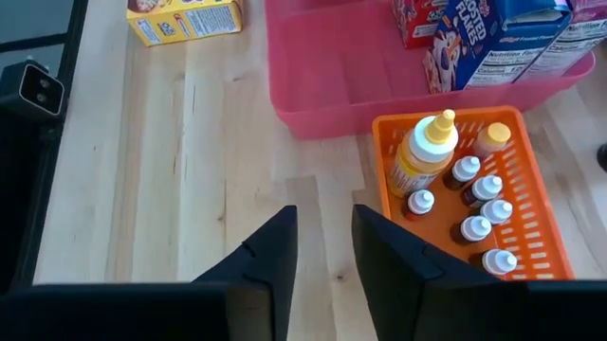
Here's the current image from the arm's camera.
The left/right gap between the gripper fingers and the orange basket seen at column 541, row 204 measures 15.5 cm to the right.
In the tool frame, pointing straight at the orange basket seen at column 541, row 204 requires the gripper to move down.
